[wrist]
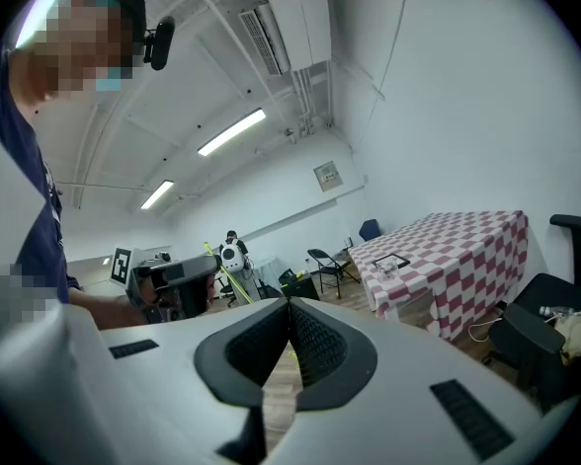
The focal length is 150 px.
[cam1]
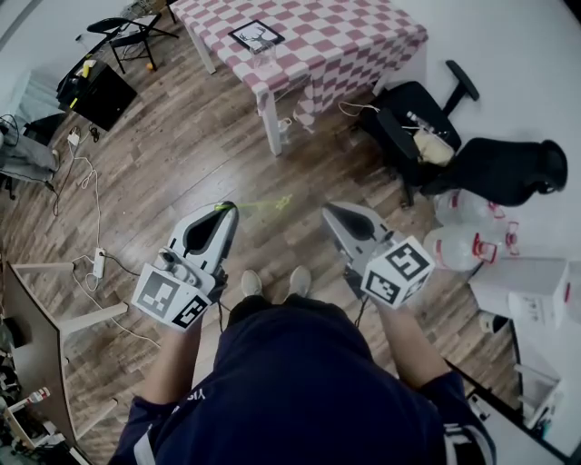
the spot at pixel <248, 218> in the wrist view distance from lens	3.53m
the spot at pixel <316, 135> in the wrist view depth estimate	2.96m
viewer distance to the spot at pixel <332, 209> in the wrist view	3.10m
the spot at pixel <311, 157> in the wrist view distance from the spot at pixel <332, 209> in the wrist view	1.25m
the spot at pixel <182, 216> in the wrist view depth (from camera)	4.07m
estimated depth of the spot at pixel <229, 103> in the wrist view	1.82m
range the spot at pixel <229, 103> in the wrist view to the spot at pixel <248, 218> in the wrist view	2.44m
